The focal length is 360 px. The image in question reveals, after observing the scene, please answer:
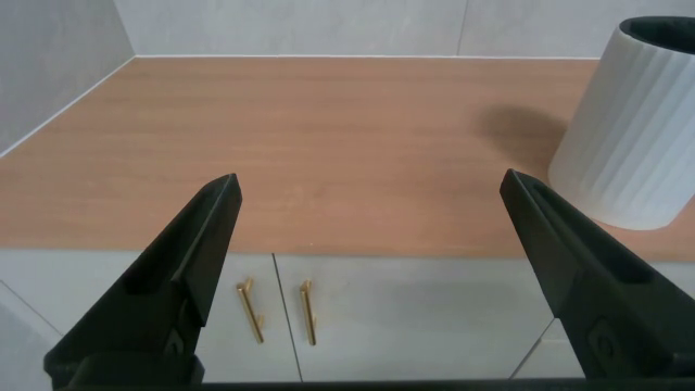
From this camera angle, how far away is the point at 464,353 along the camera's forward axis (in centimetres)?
60.0

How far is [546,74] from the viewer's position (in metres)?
0.763

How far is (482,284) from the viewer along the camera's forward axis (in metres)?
0.446

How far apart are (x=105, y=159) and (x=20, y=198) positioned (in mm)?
111

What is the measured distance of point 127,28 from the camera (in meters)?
0.804

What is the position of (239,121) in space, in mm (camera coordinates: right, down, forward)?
(-182, -132, 602)

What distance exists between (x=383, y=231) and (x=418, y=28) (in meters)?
0.587

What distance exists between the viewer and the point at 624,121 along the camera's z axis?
350mm

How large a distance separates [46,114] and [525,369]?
97.7cm

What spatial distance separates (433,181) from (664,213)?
25.4 cm

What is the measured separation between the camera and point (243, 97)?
2.205ft

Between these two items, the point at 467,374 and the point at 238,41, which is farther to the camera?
the point at 238,41

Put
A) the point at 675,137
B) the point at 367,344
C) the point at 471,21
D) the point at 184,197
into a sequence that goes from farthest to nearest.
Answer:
the point at 471,21 > the point at 367,344 > the point at 184,197 > the point at 675,137

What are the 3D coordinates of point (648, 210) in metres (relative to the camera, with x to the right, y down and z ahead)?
(0.331, 0.012, 0.383)

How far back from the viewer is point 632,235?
15.74 inches

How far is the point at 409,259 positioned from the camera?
1.258ft

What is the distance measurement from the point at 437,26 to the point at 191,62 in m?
0.566

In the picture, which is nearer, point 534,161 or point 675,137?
point 675,137

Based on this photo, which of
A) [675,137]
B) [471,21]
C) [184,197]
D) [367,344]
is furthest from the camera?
[471,21]

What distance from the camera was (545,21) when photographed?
2.545 ft

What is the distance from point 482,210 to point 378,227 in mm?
132

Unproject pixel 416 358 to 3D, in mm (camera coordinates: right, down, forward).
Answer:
(123, 281, 619)

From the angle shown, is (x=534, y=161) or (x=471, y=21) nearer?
(x=534, y=161)
